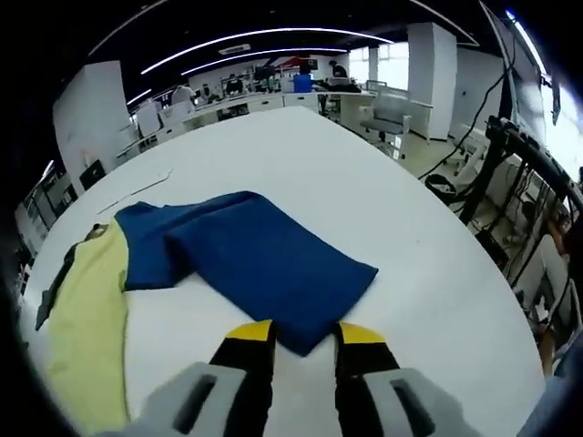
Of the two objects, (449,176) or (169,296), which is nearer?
(169,296)

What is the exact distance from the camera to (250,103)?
65.95 inches

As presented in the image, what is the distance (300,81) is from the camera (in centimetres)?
174.2

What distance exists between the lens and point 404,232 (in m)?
0.182

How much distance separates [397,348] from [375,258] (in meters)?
0.082

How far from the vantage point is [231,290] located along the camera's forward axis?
0.482 ft

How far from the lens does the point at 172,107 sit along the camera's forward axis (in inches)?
56.18

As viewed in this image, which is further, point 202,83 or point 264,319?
point 202,83

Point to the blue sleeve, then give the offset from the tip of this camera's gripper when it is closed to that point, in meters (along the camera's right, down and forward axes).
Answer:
(264, 259), offset (-0.042, -0.032, 0.037)

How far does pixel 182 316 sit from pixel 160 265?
2.75 inches

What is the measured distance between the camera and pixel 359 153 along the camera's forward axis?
0.331 m

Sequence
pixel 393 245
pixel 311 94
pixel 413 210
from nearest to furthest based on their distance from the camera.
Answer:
1. pixel 393 245
2. pixel 413 210
3. pixel 311 94

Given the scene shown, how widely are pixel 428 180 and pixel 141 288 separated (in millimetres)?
1594

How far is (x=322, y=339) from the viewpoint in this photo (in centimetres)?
11.8

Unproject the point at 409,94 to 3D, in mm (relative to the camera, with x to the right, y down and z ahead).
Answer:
(1314, -1685, 1581)

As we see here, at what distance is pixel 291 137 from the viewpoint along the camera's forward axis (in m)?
0.423

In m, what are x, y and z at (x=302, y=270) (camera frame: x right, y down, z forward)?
(0.002, 0.031, 0.156)

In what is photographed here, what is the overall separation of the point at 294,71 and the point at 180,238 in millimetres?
5908
